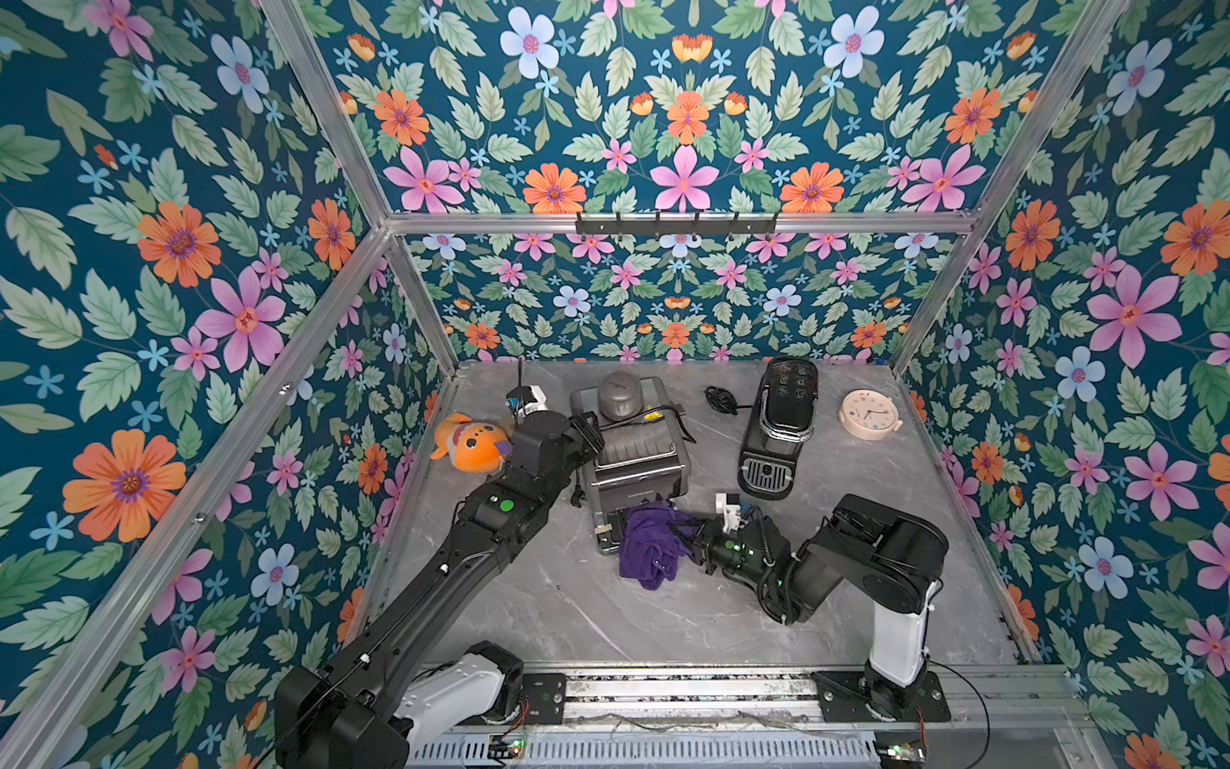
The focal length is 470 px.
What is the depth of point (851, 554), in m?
0.534
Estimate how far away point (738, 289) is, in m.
1.100
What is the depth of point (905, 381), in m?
1.251
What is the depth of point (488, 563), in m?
0.495
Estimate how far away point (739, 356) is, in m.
1.256
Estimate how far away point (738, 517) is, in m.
0.866
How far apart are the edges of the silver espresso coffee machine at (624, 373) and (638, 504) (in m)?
0.210
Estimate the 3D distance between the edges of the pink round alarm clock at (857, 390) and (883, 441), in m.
0.134
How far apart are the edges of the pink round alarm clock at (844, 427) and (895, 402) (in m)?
0.149
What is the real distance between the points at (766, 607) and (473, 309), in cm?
91.6
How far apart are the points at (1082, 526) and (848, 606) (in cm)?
38.9
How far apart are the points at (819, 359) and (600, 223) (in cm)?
68.2
